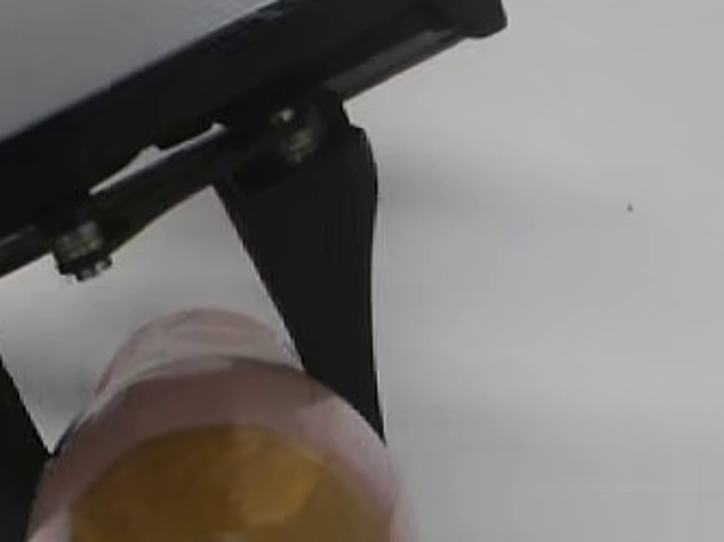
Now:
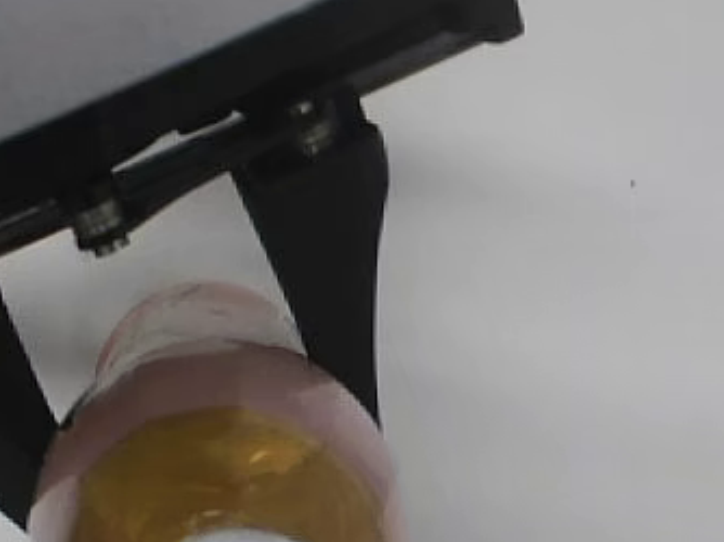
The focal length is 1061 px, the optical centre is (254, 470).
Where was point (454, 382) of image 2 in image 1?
[460, 401]
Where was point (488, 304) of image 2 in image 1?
[491, 320]
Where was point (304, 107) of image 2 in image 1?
[286, 114]
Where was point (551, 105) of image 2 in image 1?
[543, 116]
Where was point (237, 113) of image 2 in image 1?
[218, 126]
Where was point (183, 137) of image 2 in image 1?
[163, 152]
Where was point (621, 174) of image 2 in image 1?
[618, 182]
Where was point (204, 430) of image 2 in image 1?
[194, 454]
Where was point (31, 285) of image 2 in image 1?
[24, 324]
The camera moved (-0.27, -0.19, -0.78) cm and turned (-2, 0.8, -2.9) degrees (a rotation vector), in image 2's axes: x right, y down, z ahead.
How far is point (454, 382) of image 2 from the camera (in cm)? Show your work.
In image 1: (460, 401)
Lens distortion: small
Without the rotation = (460, 401) rotated by (2, -0.8, 2.9) degrees = (449, 374)
Disparity in y = 374 - 382 = -8 px, too small to triangulate
Estimated depth: about 34.2 cm
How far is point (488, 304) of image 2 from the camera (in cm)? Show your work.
In image 1: (491, 320)
Lens distortion: small
Without the rotation = (491, 320) rotated by (2, -0.8, 2.9) degrees = (485, 294)
Disparity in y = 294 - 304 = -10 px
Pixels from centre = 294 - 470 = -176 px
Depth = (focal length * move down - pixels from centre * move ahead) / disparity = (1061 * (-0.19) - (-176) * (-0.78)) / (-10) = (-201.59 - 137.28) / (-10) = -338.87 / (-10) = 33.9 cm
